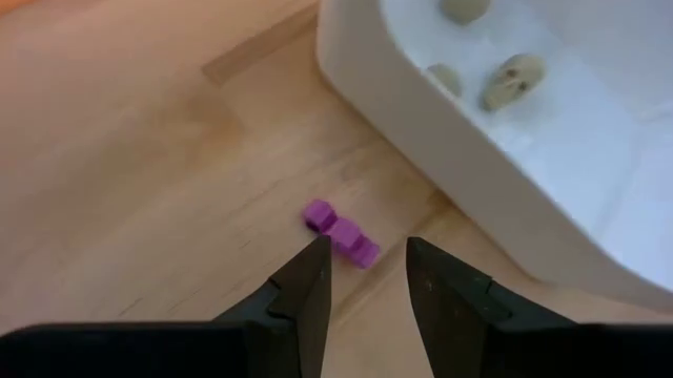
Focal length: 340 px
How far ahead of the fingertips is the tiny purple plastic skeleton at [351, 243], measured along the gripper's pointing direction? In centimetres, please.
2.2 cm

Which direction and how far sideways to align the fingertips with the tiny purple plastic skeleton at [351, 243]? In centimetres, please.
0.5 cm left

